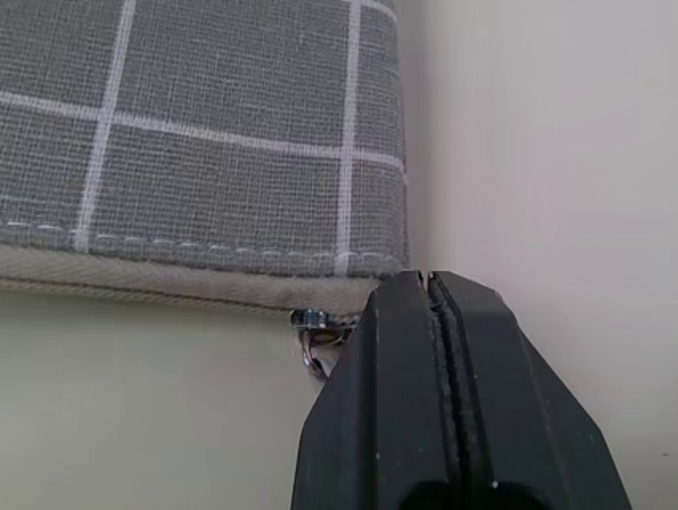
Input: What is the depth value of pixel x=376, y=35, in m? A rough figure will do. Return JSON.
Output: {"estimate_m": 0.11}
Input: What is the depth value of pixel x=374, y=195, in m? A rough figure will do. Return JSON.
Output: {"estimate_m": 0.10}
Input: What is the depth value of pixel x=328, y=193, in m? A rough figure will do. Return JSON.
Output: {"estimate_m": 0.10}
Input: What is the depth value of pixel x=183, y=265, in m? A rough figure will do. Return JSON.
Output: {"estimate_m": 0.09}
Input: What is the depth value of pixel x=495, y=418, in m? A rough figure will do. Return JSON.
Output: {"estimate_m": 0.06}
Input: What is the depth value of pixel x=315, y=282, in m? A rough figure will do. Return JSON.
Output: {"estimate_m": 0.09}
